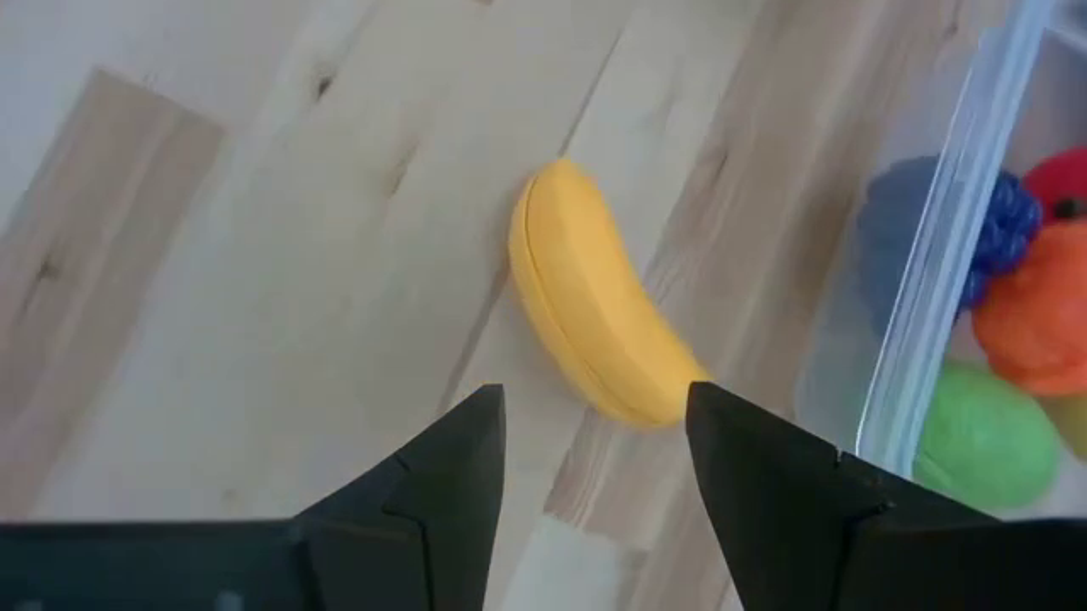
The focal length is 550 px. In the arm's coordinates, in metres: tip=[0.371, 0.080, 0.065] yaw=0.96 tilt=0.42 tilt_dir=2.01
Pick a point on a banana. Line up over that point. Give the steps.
Banana: pixel (629, 364)
Going straight down, the gripper lands at: (527, 363)
Error right in the picture ≈ 0.025 m
Error up in the picture ≈ 0.003 m
Picture right, in the arm's axes = (cos(yaw), sin(yaw)) = (cos(0.96), sin(0.96)) = (0.574, 0.819)
Picture up, in the arm's axes = (-sin(yaw), cos(yaw)) = (-0.819, 0.574)
Move = error right × picture right + error up × picture up = 0.025 × (0.574, 0.819) + 0.003 × (-0.819, 0.574) = (0.012, 0.022) m
Goal = tip + move = (0.371, 0.080) + (0.012, 0.022) = (0.383, 0.102) m
Length of the move = √(0.012² + 0.022²) = 0.025 m
Already lined up (within 0.02 m)? 0.025 ≥ 0.02, so no
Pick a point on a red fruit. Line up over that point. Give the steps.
Red fruit: pixel (1031, 311)
Going straight down, the gripper lands at: (527, 363)
Error right in the picture ≈ 0.147 m
Error up in the picture ≈ 0.018 m
Picture right, in the arm's axes = (cos(yaw), sin(yaw)) = (cos(0.96), sin(0.96)) = (0.574, 0.819)
Picture up, in the arm's axes = (-sin(yaw), cos(yaw)) = (-0.819, 0.574)
Move = error right × picture right + error up × picture up = 0.147 × (0.574, 0.819) + 0.018 × (-0.819, 0.574) = (0.070, 0.131) m
Goal = tip + move = (0.371, 0.080) + (0.070, 0.131) = (0.441, 0.211) m
Length of the move = √(0.070² + 0.131²) = 0.149 m
Already lined up (within 0.02 m)? 0.149 ≥ 0.02, so no
